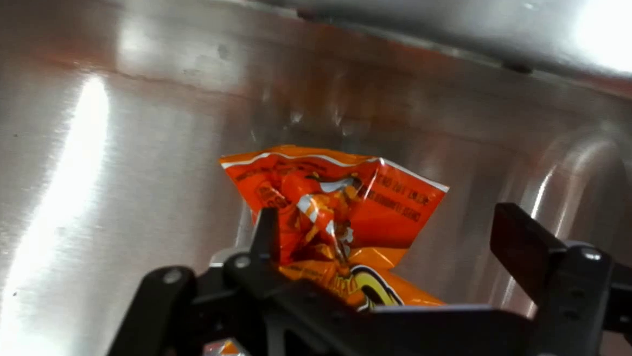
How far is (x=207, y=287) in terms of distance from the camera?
11.2 centimetres

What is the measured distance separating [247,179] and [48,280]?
14.8 cm

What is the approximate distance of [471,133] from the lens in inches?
8.63

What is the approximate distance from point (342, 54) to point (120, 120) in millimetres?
126

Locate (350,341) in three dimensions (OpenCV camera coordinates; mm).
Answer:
(7, 32, 76)

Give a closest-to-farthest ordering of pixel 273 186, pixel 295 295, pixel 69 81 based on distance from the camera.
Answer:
pixel 295 295 → pixel 273 186 → pixel 69 81

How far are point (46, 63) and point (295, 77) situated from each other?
131mm

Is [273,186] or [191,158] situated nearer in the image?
[273,186]

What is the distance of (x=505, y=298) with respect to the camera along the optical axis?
23.0cm

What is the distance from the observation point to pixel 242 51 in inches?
8.26

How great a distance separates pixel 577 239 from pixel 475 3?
14.7cm

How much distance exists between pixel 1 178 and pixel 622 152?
31.7 cm

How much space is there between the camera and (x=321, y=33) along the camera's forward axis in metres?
0.206

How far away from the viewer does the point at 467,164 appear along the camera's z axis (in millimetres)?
223

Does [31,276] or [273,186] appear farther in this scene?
[31,276]

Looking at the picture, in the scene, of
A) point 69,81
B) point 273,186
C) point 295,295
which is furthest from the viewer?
point 69,81

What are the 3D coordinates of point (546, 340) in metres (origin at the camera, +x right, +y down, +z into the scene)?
(0.043, 0.031, 0.075)

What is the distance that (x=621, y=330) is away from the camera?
116mm

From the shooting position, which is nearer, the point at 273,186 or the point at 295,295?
the point at 295,295

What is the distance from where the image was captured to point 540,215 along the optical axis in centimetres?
21.5

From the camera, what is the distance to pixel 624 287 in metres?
0.111

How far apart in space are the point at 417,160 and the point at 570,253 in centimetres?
11.2

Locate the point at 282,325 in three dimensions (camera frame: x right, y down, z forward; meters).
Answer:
(-0.008, 0.034, 0.092)
